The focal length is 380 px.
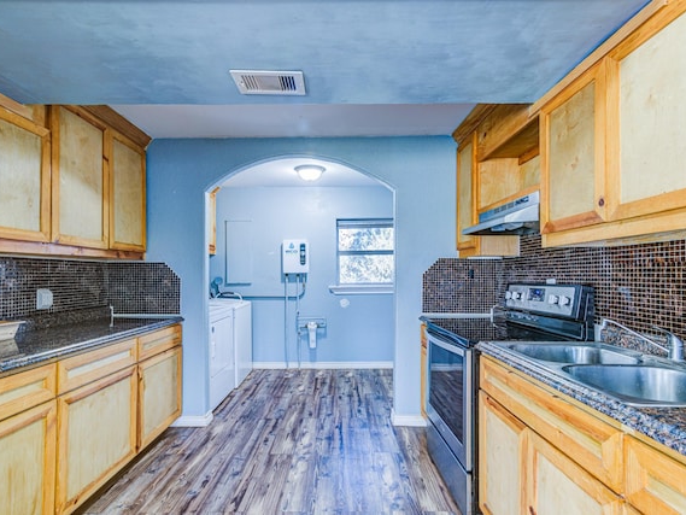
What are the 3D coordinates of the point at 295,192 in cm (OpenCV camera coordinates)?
(-58, -80, 460)

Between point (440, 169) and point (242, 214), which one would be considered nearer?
point (440, 169)

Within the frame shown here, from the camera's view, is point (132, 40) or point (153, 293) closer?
point (132, 40)

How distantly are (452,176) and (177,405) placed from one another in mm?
2782

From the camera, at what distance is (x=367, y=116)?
2.51 metres

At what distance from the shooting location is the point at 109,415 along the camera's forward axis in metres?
2.04

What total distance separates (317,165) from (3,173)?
238cm

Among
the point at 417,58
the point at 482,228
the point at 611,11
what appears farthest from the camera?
the point at 482,228

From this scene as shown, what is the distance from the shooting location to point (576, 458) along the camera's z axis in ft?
3.78

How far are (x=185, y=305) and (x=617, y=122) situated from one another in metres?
2.84

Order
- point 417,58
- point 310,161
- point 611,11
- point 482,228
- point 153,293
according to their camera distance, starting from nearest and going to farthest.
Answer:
point 611,11 < point 417,58 < point 482,228 < point 153,293 < point 310,161

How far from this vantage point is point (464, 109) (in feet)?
8.00

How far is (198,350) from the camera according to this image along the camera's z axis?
2.92 meters

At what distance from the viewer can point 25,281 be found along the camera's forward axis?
2.22 metres

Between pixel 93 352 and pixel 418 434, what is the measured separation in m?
2.21

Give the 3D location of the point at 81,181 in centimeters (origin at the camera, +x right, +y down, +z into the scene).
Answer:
(-156, -45, 220)

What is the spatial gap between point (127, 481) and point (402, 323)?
206cm

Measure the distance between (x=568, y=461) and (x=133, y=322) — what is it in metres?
2.54

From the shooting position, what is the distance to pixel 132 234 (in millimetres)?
2745

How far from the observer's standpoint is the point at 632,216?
1.29 meters

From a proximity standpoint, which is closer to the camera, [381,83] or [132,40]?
[132,40]

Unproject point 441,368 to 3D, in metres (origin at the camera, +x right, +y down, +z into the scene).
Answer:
(0.60, 0.67, 2.31)

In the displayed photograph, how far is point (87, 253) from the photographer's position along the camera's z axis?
227 cm
